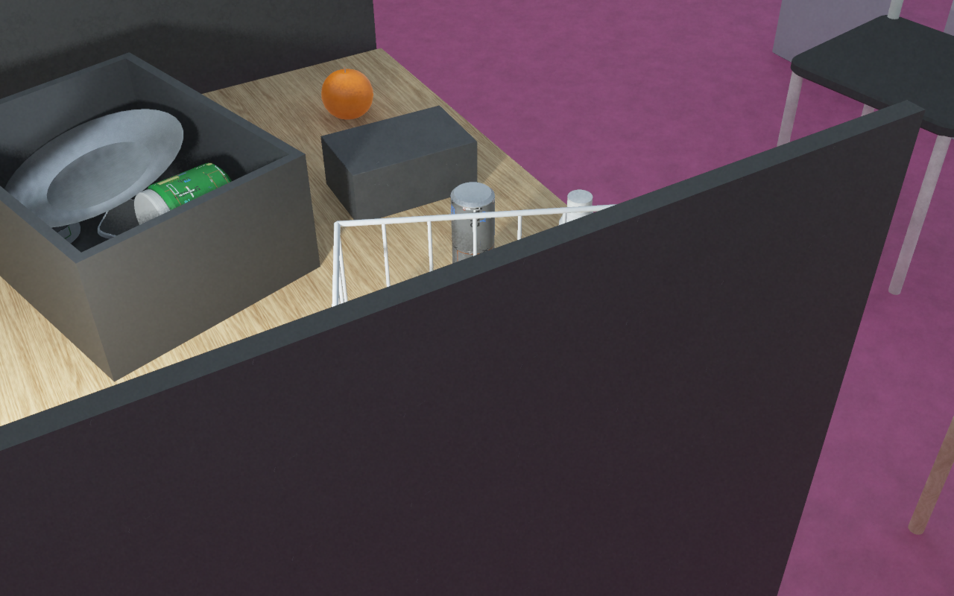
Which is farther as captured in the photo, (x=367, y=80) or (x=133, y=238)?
(x=367, y=80)

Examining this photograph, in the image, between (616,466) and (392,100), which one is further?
(392,100)

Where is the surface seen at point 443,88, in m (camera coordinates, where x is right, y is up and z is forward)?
(-0.109, 0.675, 3.257)

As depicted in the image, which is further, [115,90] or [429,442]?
[115,90]

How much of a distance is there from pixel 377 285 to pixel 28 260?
411 mm

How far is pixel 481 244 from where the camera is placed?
1.230 m

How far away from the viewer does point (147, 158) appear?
4.294 ft

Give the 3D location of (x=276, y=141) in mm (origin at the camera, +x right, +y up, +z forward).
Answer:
(-246, 192, 1237)

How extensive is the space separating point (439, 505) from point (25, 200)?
0.780 meters

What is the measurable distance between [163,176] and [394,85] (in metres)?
0.431

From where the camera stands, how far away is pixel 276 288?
1.280 meters

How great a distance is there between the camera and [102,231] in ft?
4.102

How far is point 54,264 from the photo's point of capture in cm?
110.8

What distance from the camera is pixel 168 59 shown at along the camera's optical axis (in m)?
1.678

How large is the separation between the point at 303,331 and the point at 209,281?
583 mm

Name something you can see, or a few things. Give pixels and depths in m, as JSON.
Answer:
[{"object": "plate", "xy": [97, 165], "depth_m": 1.327}]

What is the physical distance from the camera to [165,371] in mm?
619

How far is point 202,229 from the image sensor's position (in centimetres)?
115.0
